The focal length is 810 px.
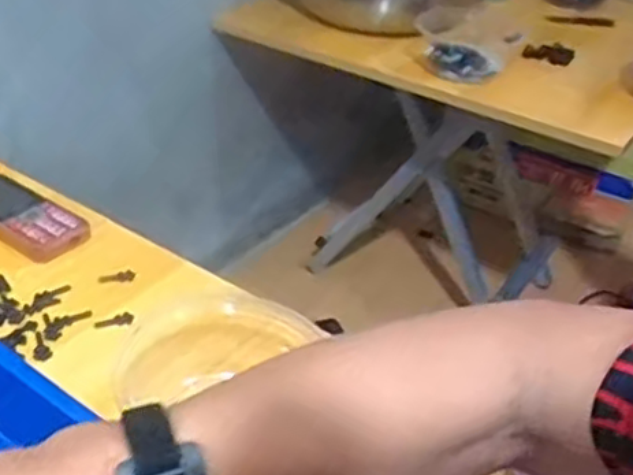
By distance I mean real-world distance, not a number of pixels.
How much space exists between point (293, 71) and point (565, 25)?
1.784ft

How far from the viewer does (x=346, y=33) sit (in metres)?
1.196

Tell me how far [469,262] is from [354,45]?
518 millimetres

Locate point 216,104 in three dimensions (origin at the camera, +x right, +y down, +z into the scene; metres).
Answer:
(-0.168, -0.224, 1.354)

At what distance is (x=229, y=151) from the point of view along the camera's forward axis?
4.714 feet

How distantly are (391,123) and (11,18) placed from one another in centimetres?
96.9

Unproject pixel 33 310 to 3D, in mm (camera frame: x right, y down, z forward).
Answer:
(-216, 56, 606)

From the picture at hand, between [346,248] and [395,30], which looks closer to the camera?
[395,30]

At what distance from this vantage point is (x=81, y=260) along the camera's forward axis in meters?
0.653

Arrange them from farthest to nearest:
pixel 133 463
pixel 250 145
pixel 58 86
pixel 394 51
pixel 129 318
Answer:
pixel 250 145, pixel 394 51, pixel 58 86, pixel 129 318, pixel 133 463

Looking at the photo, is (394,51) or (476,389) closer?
(476,389)

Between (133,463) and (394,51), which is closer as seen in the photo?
(133,463)

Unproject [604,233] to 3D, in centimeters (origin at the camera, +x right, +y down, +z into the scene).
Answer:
(56.2, -1.1, 166.8)

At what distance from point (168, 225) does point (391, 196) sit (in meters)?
0.387

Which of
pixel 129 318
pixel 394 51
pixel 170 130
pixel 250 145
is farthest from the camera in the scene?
pixel 250 145

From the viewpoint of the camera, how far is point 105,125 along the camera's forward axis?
1178 millimetres

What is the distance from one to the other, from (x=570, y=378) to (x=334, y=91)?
135.4 cm

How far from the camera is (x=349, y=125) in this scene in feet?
5.822

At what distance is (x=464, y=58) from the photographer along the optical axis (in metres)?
1.082

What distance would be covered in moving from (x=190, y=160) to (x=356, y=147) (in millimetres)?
587

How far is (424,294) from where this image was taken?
5.074ft

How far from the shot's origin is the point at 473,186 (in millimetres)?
1772

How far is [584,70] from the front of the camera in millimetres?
1290
